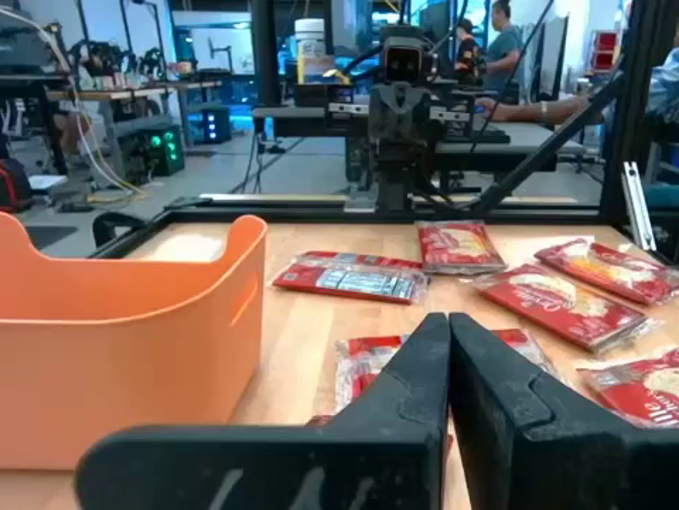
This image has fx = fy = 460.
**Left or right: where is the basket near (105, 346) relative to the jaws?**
left

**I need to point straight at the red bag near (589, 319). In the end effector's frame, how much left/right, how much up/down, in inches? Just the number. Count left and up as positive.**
[-6.6, -5.9]

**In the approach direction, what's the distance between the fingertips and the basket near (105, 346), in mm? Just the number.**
98

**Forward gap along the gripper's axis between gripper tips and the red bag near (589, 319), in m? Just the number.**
0.302

